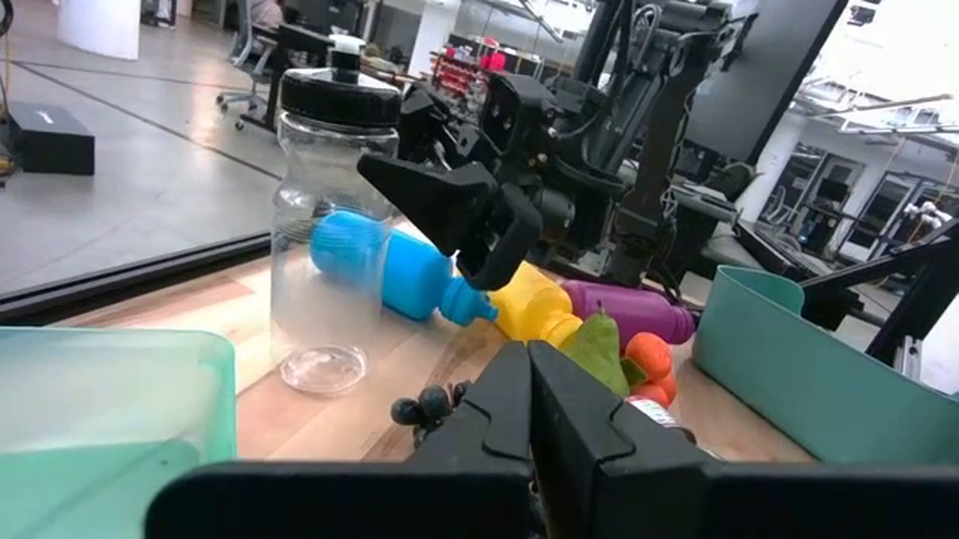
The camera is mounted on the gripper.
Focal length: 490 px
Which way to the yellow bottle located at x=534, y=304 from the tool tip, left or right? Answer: Right
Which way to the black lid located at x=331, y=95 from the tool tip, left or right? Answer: Left
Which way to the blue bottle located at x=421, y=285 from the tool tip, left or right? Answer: Left
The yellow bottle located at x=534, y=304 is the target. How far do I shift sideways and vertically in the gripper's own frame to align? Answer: Right 3.7 cm; down 13.3 cm
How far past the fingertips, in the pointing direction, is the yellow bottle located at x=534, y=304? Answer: ~33.4 cm
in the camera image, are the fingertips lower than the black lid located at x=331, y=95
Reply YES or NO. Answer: YES
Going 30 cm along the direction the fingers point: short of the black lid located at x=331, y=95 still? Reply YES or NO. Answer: NO
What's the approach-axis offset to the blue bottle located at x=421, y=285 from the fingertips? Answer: ~33.5 cm
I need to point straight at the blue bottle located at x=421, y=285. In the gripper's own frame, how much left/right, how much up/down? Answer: Left 7.0 cm; down 11.3 cm
